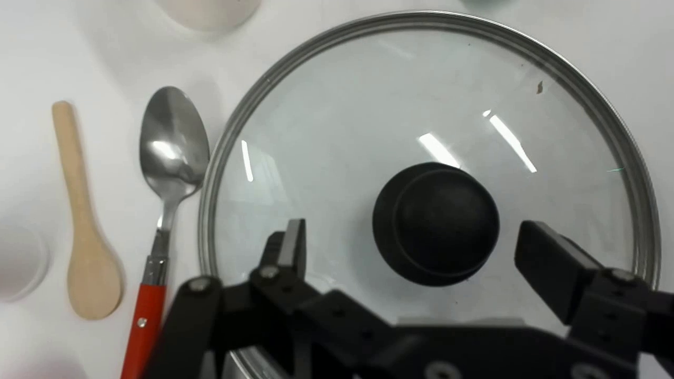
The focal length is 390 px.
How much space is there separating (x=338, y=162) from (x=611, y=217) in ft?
0.525

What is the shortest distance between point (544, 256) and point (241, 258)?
156 millimetres

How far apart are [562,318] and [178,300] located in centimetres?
12.4

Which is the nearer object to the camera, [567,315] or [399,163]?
[567,315]

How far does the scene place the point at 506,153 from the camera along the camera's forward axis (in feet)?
0.751

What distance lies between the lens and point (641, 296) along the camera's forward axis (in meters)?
0.109

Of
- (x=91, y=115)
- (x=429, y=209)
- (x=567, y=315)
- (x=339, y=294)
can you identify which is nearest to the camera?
(x=339, y=294)

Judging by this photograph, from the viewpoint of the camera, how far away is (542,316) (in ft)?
0.704

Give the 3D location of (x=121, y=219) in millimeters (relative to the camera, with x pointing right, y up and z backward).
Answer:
(-129, -17, -231)

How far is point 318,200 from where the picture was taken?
228 mm

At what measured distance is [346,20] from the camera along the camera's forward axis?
0.806ft

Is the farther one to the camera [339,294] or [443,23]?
[443,23]

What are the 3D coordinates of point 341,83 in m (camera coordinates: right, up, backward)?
(0.002, 0.066, -0.239)

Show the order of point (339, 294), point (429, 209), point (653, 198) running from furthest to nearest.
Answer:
point (653, 198), point (429, 209), point (339, 294)

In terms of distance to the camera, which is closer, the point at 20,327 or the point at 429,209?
the point at 429,209

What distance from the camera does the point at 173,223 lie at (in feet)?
0.753

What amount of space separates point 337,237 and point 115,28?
0.646 feet

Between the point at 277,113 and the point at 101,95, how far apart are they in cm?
11.3

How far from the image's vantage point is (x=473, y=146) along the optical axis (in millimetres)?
230

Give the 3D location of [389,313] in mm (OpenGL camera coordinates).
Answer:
(29, -69, -217)

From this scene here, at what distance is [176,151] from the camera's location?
0.227m

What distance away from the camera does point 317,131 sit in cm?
23.5

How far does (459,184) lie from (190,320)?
0.419 feet
